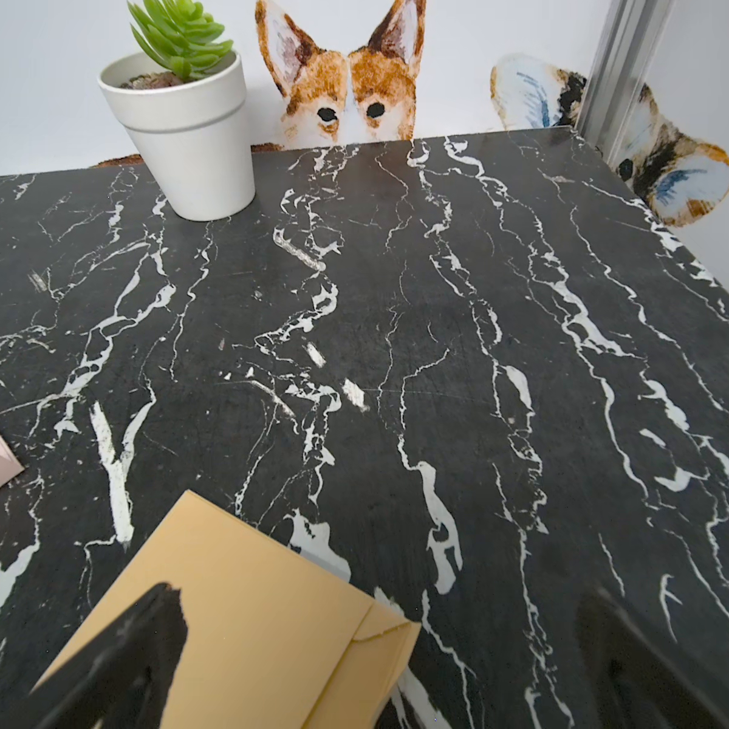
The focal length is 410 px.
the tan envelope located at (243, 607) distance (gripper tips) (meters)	0.086
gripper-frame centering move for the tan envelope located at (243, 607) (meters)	left 0.053 / down 0.057
